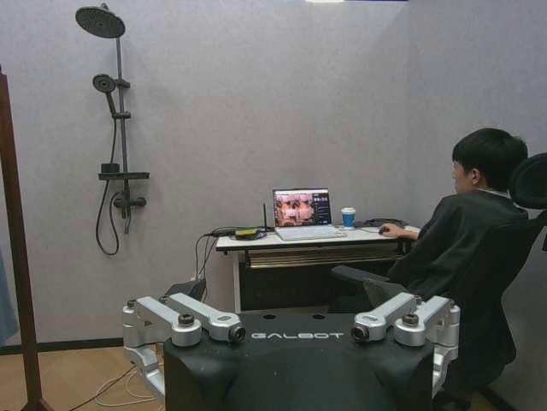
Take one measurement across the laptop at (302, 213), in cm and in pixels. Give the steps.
Physical size ≈ 33.9 cm
Endpoints: (274, 216), (330, 212)
Size in pixels = √((330 - 274)² + (216 - 212)²) = 56 px
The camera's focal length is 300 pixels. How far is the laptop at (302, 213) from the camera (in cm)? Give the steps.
Depth = focal length · physical size / size in pixels = 300 · 33.9 / 56 = 181.6 cm
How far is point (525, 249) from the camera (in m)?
0.919
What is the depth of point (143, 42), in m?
1.723
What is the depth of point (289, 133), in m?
1.887
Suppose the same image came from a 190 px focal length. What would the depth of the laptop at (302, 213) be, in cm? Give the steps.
Depth = focal length · physical size / size in pixels = 190 · 33.9 / 56 = 115.0 cm
